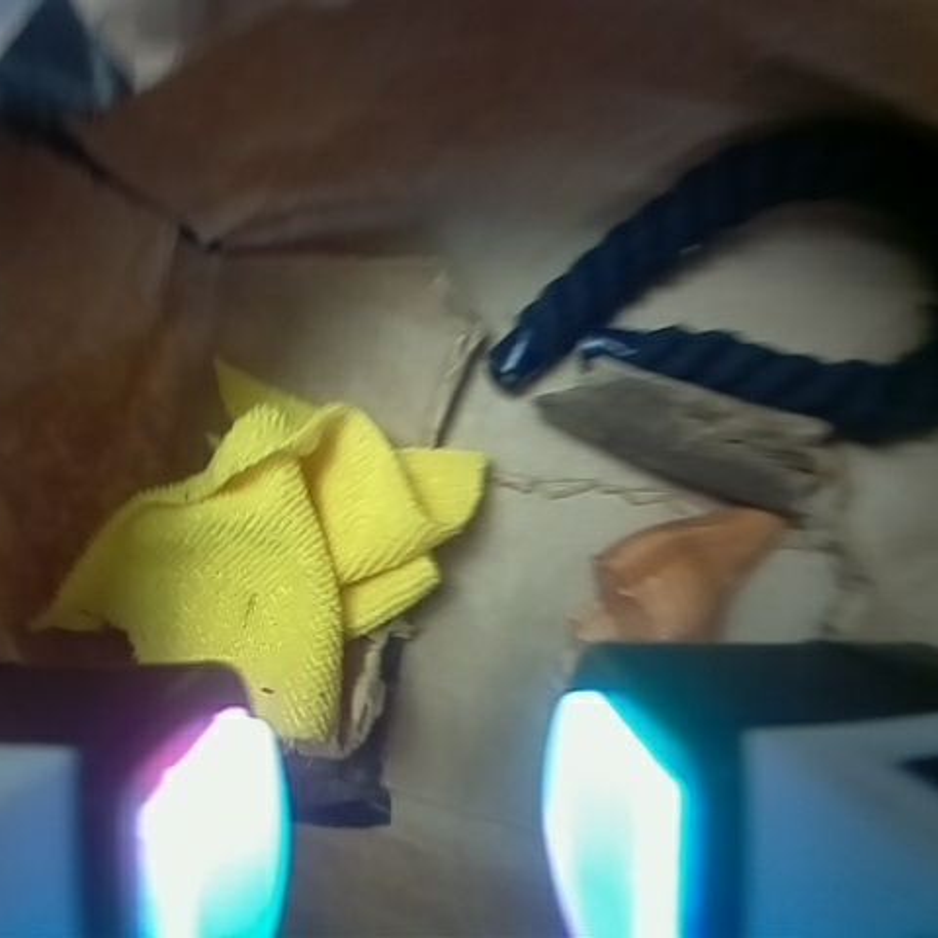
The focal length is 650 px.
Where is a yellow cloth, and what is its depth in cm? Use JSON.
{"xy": [278, 555], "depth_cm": 15.6}
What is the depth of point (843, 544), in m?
0.140
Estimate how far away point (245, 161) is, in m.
0.168
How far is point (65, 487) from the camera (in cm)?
18.3
